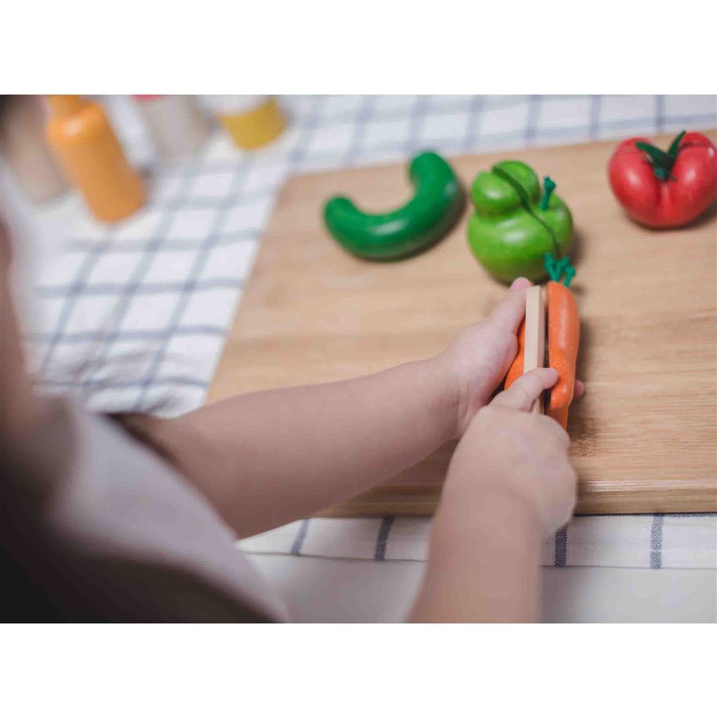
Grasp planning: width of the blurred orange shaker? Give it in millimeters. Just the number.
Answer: 42
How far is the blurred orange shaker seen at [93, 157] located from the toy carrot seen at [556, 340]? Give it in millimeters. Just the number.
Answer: 402
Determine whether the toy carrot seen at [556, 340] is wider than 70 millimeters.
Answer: No.
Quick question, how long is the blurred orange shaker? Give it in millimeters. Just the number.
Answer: 98
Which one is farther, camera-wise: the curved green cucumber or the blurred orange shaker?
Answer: blurred orange shaker
